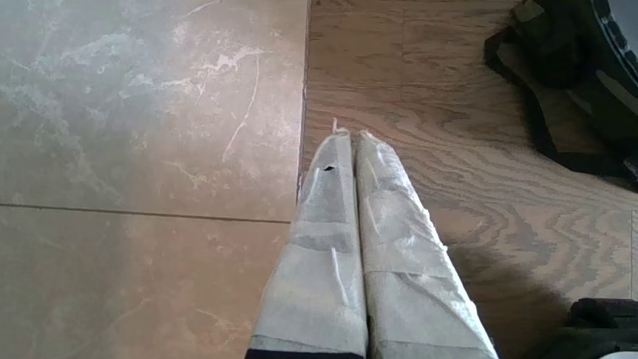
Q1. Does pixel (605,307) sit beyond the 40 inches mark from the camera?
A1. No

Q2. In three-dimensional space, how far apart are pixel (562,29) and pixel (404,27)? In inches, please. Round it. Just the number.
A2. 8

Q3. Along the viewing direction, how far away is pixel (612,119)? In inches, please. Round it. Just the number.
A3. 21

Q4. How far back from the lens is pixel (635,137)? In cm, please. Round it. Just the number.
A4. 53

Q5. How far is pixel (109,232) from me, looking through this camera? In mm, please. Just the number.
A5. 620

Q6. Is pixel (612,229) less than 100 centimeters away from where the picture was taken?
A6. Yes

